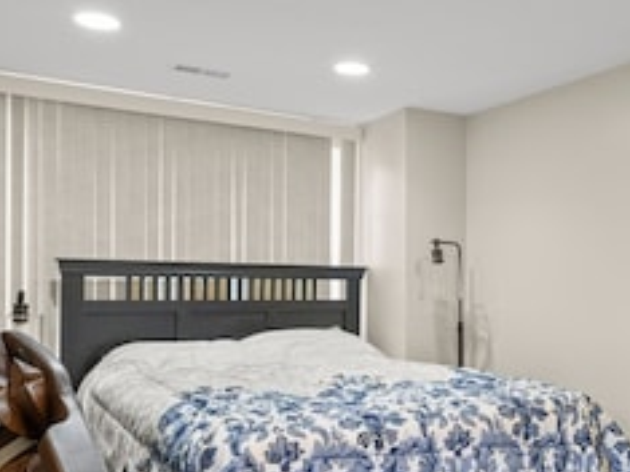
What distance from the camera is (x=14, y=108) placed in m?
4.48

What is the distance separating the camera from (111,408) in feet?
11.5

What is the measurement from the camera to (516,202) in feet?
14.5

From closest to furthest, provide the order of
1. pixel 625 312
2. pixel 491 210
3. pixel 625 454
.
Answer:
pixel 625 454 < pixel 625 312 < pixel 491 210

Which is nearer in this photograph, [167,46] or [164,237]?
[167,46]

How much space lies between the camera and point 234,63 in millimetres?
4016

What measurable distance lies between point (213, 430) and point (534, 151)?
2.64 metres

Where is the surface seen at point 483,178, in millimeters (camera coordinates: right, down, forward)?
(1085, -358, 4740)

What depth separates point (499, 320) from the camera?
14.7 ft

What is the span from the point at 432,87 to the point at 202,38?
1.29 meters

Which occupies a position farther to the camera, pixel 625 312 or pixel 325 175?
pixel 325 175

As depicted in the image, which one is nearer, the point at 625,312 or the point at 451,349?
the point at 625,312

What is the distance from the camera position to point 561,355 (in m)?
3.97

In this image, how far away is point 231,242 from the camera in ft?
16.0

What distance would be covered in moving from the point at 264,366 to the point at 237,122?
5.65ft

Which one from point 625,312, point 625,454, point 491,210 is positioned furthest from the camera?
point 491,210

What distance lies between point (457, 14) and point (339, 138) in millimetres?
2149

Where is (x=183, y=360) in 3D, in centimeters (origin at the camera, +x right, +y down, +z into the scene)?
(-62, 64, 400)

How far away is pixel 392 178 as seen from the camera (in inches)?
192

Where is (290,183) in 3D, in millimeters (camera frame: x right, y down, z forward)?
(-108, -322, 5100)

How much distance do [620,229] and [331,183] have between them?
2158 mm

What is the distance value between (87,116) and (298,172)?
1.27 m

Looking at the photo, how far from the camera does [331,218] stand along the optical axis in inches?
205
